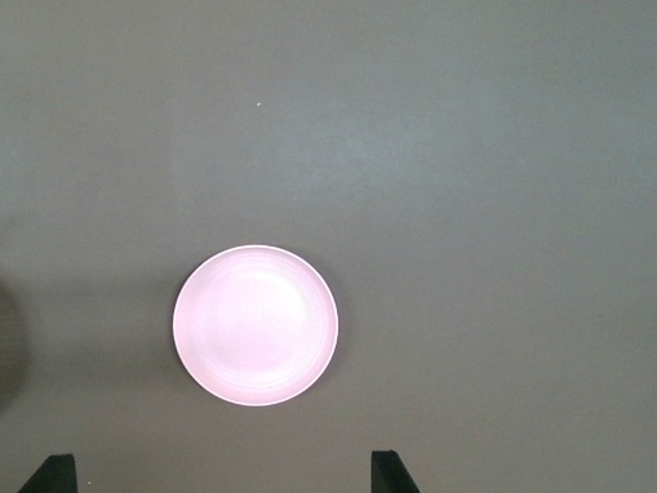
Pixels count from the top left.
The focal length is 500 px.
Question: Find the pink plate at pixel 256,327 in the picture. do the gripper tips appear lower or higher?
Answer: lower

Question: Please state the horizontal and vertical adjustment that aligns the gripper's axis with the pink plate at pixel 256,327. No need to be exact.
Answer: 1 centimeter to the right, 5 centimeters down

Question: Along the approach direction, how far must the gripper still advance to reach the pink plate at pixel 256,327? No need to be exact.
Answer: 44 centimeters

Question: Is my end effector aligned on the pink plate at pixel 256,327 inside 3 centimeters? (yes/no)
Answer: no

